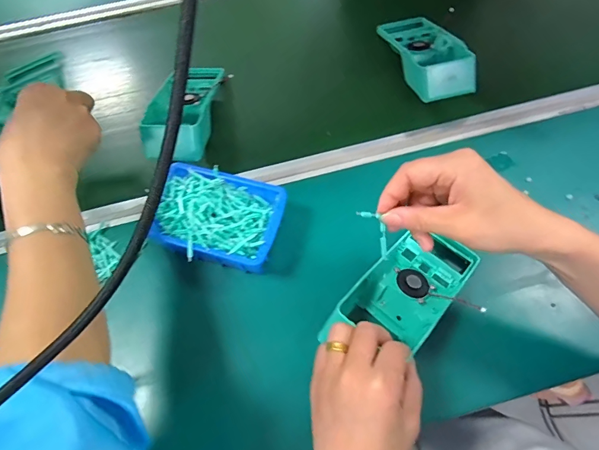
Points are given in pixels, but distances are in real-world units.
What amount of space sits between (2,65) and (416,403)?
33.09 inches

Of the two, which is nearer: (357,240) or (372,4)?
(357,240)

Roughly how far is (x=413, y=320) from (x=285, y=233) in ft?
0.569

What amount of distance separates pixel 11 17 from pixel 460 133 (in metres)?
0.916

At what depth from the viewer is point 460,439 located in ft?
1.571

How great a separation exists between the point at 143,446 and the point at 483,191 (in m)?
0.305

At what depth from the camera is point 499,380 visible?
38.2 centimetres

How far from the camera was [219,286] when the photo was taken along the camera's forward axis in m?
0.428

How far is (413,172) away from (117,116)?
48.1 centimetres

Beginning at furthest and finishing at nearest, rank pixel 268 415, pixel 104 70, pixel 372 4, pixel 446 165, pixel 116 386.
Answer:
1. pixel 372 4
2. pixel 104 70
3. pixel 268 415
4. pixel 446 165
5. pixel 116 386

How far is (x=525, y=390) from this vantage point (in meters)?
0.373

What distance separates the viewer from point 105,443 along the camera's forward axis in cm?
23.7

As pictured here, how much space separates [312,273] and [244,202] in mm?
112

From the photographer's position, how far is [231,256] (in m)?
0.397

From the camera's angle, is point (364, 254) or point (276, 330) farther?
point (364, 254)

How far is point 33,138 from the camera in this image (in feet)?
1.016

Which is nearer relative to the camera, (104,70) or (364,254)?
(364,254)

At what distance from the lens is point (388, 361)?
11.86 inches

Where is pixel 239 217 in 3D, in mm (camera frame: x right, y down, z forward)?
(-65, -8, 419)

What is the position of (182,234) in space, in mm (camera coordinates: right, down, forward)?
(-122, 10, 399)

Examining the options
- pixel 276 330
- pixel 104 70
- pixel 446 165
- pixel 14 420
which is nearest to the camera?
pixel 14 420

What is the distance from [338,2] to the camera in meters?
0.839

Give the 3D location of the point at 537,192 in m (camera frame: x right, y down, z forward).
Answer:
(0.291, -0.040, 0.473)
